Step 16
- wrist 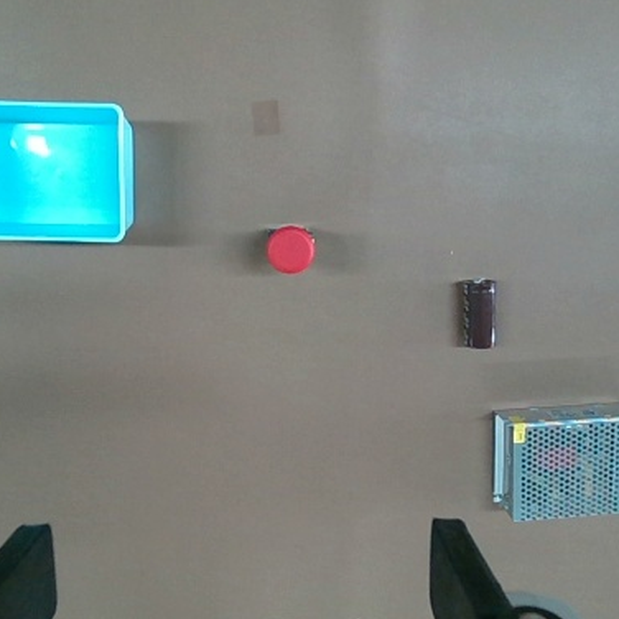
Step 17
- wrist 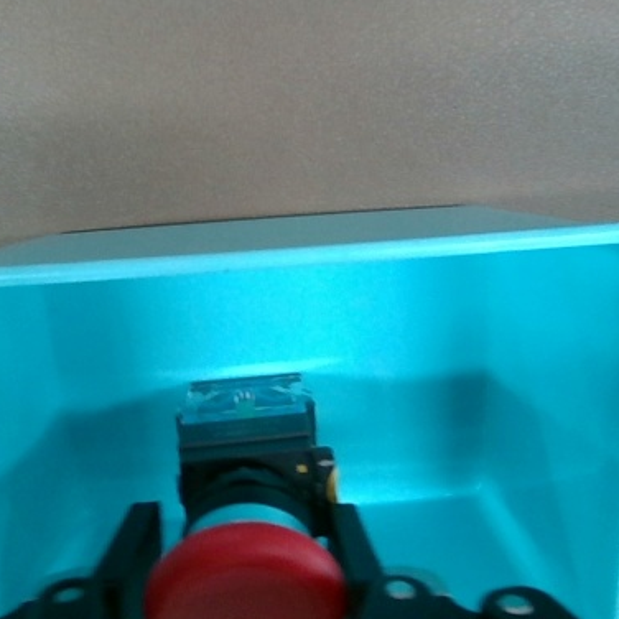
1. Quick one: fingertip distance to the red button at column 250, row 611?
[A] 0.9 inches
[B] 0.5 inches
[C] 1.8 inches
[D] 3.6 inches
C
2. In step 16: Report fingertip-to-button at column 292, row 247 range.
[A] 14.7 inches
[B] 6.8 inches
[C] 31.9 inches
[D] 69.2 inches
A
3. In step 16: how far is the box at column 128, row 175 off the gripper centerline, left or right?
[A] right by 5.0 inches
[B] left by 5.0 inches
B
